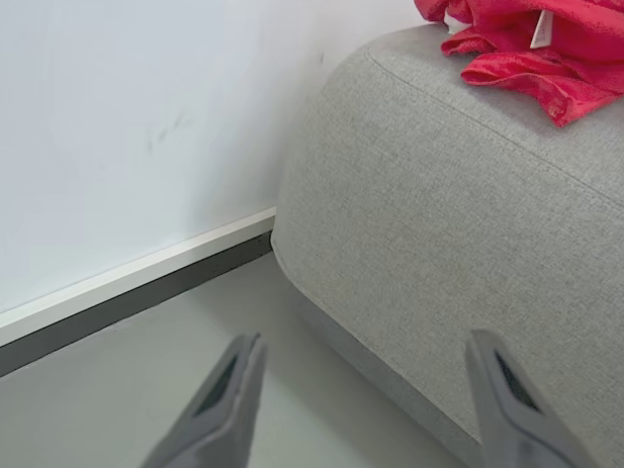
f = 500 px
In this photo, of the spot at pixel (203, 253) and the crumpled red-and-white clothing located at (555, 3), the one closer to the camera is the crumpled red-and-white clothing located at (555, 3).
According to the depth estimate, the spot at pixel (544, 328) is 32.2 centimetres from the camera.
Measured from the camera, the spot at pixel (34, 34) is 36.8 centimetres away.
